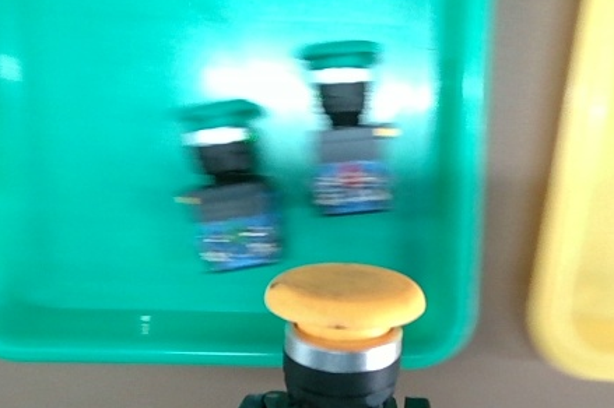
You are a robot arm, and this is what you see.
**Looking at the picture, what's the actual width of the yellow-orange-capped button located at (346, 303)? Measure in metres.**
About 0.040 metres across.

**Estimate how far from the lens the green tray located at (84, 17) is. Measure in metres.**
The green tray located at (84, 17) sits about 0.259 metres away.

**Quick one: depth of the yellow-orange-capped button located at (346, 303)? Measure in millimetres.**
Somewhere near 131 millimetres.

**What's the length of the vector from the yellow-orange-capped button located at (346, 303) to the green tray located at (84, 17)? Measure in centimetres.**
It comes to 22.1 centimetres.

